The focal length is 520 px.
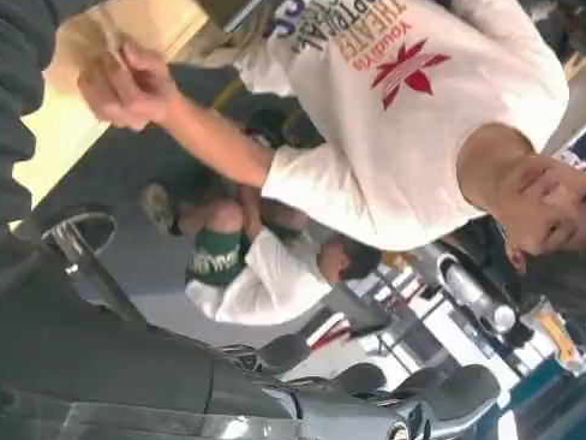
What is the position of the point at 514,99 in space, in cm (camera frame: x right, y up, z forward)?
(36.2, 19.9, 81.4)

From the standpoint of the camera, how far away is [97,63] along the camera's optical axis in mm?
564

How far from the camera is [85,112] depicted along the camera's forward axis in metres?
0.601

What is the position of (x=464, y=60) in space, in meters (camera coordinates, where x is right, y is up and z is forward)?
(0.284, 0.265, 0.840)

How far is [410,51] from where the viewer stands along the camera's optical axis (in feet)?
2.842

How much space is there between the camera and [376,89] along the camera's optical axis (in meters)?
0.883

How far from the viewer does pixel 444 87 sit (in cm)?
84.1

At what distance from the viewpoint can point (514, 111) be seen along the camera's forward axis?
2.663 ft

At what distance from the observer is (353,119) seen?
899 mm

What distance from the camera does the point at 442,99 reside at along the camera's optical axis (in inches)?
33.02

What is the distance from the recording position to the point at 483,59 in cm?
83.5

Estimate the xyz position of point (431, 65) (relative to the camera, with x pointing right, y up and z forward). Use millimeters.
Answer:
(232, 257, 852)

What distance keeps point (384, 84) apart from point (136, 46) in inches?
17.27
